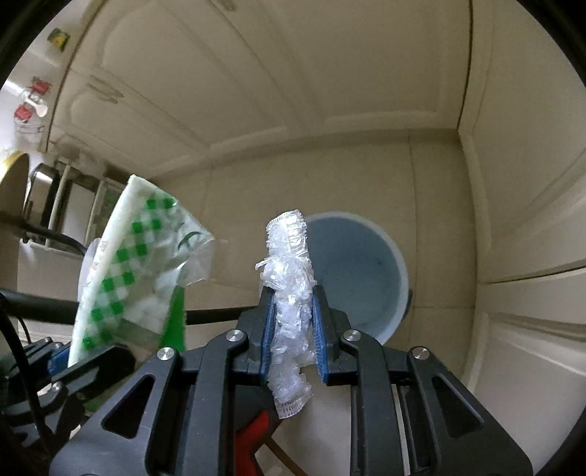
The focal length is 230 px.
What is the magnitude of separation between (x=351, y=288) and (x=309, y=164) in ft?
1.394

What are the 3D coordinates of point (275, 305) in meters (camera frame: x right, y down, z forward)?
(-0.007, 0.033, 0.105)

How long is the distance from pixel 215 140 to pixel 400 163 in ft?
2.030

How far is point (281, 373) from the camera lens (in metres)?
0.092

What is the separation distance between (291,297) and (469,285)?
620mm

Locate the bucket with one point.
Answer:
(395, 264)

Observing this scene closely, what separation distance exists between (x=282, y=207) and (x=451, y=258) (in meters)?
0.547

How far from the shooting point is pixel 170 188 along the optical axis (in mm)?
1039

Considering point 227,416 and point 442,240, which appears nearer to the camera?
point 227,416

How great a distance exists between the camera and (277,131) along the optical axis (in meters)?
0.651

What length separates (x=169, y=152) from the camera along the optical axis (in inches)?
31.11

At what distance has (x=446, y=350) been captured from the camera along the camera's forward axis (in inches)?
17.93

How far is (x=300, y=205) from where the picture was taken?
2.346ft

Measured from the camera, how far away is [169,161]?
858mm

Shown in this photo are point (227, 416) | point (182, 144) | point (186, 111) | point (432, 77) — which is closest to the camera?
point (227, 416)

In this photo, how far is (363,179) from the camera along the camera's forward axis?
25.30 inches

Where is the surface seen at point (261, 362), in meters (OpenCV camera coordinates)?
(-0.010, 0.044, 0.071)
